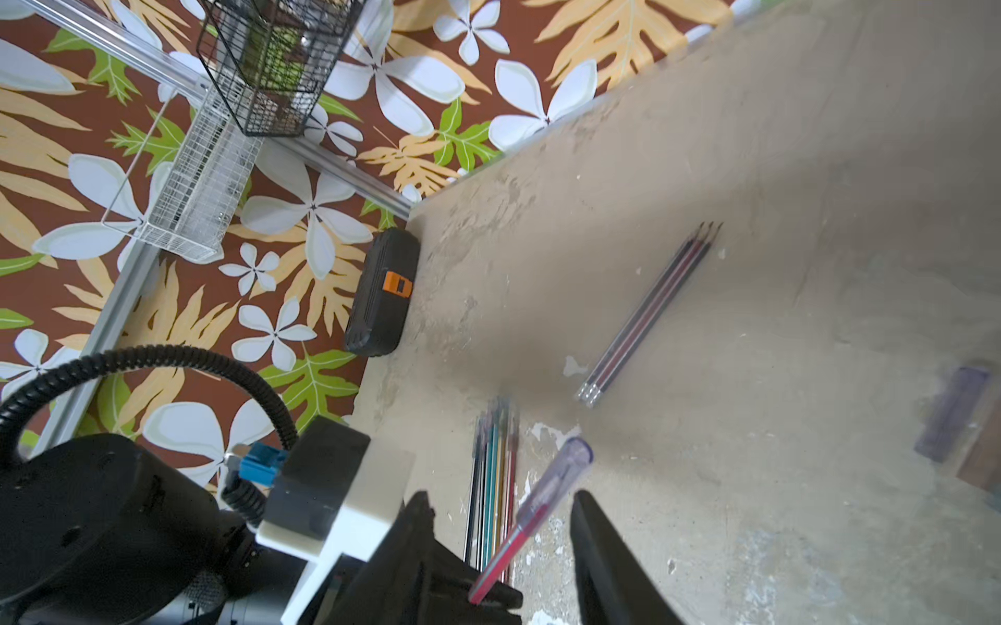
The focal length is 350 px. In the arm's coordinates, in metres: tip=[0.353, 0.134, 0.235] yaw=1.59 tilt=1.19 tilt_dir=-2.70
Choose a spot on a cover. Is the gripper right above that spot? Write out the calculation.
Cover: pixel (559, 476)
Spot straight below the gripper: (747, 528)
Gap right in the image ≈ -0.001 m
Gap up in the image ≈ 0.011 m
Image right, in the arm's axes = (cos(yaw), sin(yaw)) = (cos(1.59), sin(1.59)) = (-0.019, 1.000)
Image up, in the arm's axes = (-sin(yaw), cos(yaw)) = (-1.000, -0.019)
Move = gap right × image right + gap up × image up = -0.001 × (-0.019, 1.000) + 0.011 × (-1.000, -0.019) = (-0.011, -0.001) m
New position = tip + move = (0.353, 0.134) + (-0.011, -0.001) = (0.342, 0.133) m
Length of the move = √((-0.011)² + (-0.001)²) = 0.011 m
Lined up (within 0.02 m)? 0.011 < 0.02, so yes
